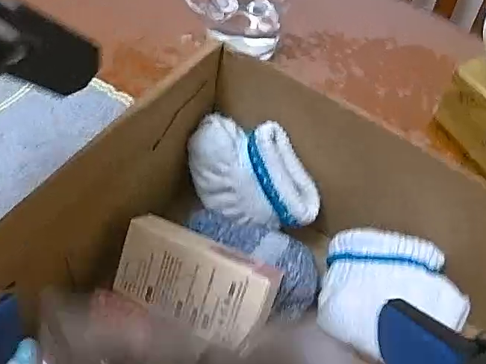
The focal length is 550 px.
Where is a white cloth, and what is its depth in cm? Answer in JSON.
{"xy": [251, 177], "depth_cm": 30.7}
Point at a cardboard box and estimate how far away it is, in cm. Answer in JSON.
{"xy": [197, 281], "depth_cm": 26.0}
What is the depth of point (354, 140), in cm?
28.2
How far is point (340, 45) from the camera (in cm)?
48.6
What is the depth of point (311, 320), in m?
0.292
